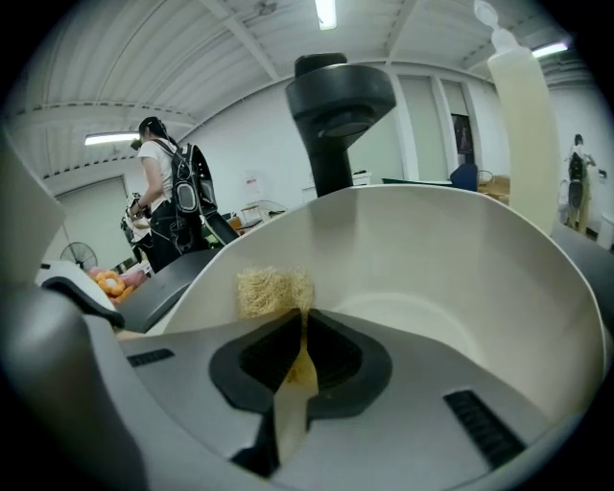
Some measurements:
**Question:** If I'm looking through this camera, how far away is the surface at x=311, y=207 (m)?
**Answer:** 0.127 m

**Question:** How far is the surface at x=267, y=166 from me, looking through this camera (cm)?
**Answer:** 250.8 cm

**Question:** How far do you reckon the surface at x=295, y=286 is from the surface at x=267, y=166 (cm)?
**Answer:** 289.1 cm

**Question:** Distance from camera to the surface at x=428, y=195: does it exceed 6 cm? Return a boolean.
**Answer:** true

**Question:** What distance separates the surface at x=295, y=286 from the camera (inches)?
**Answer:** 4.6 in

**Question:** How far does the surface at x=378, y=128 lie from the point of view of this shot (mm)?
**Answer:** 2028 mm

